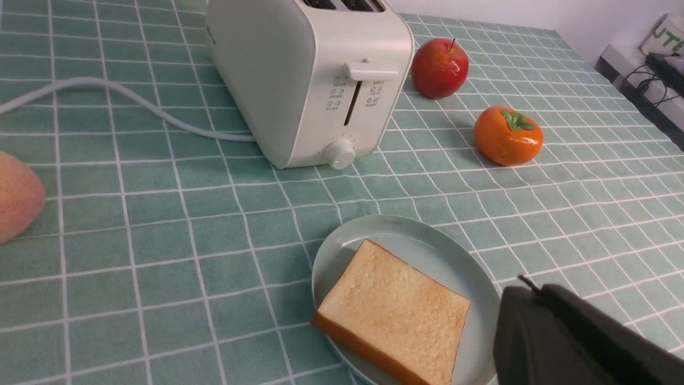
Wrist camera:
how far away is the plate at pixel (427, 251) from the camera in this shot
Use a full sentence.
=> Looking through the camera, the plate at pixel (427, 251) is about 492 millimeters away.
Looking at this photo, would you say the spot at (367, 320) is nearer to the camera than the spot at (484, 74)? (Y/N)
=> Y
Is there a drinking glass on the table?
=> No, there isn't one.
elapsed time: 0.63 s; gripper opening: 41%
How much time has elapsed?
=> The elapsed time is 0.63 s.
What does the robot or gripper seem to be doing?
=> It seems to be handling a slice of bread, perhaps moving it between the plate and the toaster.
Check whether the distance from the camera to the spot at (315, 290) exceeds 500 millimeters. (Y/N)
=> N
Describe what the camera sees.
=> A white toaster stands on a green tablecloth with a grid of pale lines. In front of it is a round plate holding a slice of bread, with a dark gripper close by at the lower right. A red apple and an orange fruit with a green top sit to the right of the toaster, and part of another roundish item shows at the left edge.
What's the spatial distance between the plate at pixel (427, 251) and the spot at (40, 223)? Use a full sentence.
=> Measured point to point, the plate at pixel (427, 251) and the spot at (40, 223) are 340 millimeters apart.
